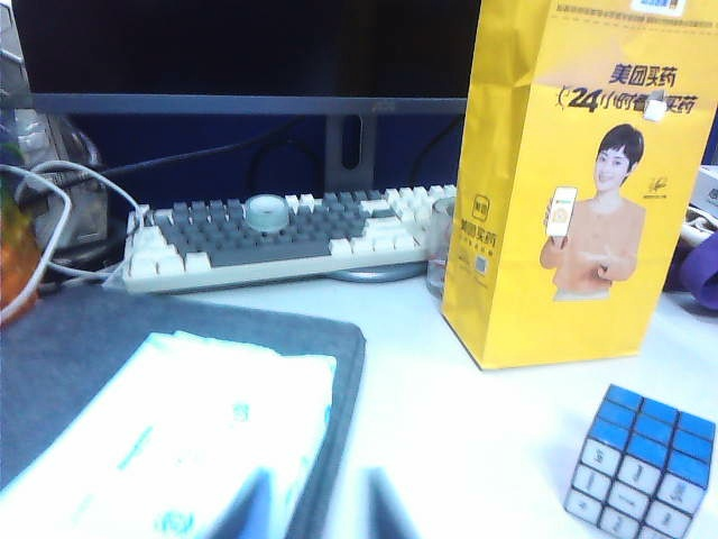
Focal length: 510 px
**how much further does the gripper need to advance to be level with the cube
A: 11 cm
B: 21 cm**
A

